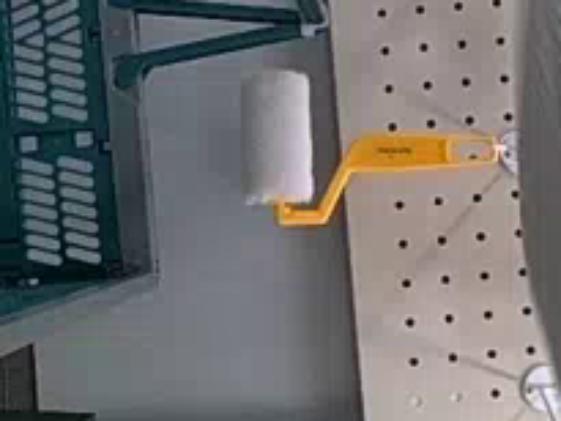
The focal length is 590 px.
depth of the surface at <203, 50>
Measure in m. Approximately 0.347 m.
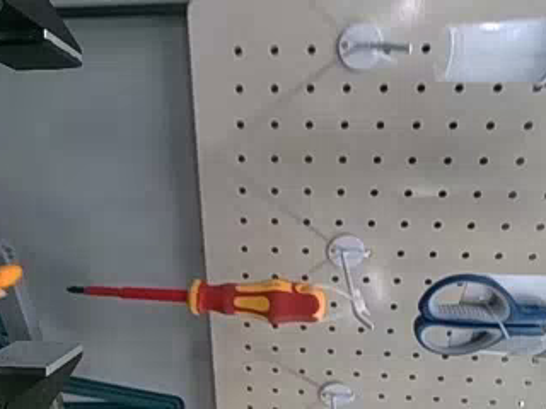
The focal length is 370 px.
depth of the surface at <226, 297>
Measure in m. Approximately 0.269 m.
